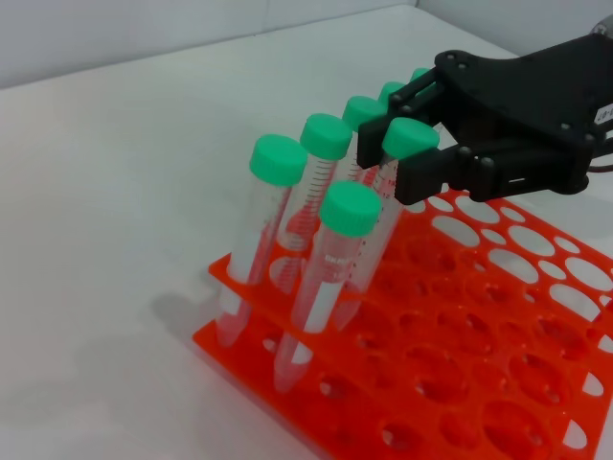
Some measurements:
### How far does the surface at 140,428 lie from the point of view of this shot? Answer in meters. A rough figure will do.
Looks like 0.24 meters.

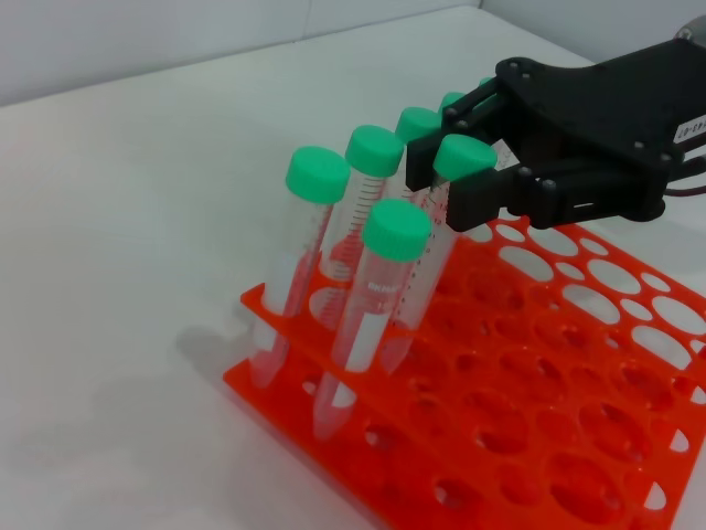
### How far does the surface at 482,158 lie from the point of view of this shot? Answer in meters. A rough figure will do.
Looks like 0.23 meters.

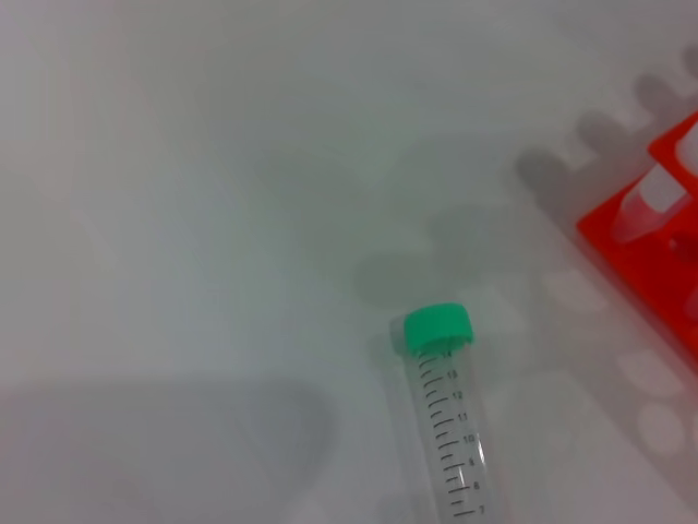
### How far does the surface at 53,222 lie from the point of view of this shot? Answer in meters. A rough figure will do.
Looks like 0.21 meters.

